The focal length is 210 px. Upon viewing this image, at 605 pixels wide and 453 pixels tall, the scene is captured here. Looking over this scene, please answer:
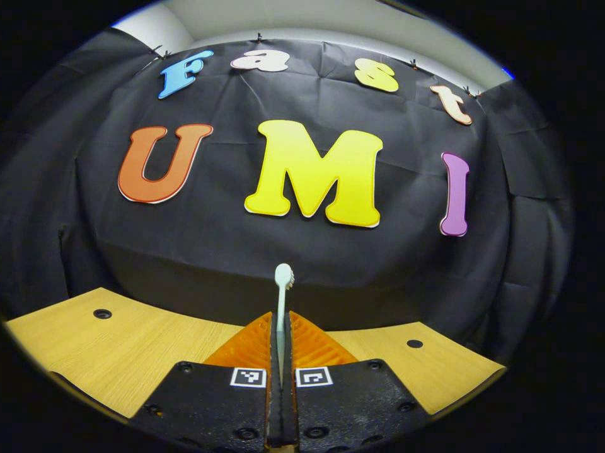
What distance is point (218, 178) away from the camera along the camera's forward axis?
0.426m

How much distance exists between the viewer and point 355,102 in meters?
0.495

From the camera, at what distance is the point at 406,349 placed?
1.181 ft

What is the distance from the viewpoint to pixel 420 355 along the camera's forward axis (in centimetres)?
32.3

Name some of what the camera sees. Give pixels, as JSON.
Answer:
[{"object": "toothbrush", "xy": [282, 295]}]

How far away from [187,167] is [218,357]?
1.580 feet

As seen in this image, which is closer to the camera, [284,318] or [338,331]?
[284,318]

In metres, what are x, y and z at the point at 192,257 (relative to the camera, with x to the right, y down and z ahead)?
(-0.244, 0.077, 0.397)

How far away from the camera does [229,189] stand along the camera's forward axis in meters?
0.428

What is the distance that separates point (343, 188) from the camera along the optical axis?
458mm

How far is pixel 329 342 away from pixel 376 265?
40.8 centimetres

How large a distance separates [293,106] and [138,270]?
643 millimetres

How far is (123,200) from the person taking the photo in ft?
1.225

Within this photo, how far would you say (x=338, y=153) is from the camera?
1.519 ft

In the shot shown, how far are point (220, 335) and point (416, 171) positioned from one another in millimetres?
689

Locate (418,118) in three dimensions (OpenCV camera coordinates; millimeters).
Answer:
(411, -419, 515)

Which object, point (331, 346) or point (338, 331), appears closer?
point (331, 346)

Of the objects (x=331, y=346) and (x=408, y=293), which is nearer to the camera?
(x=331, y=346)
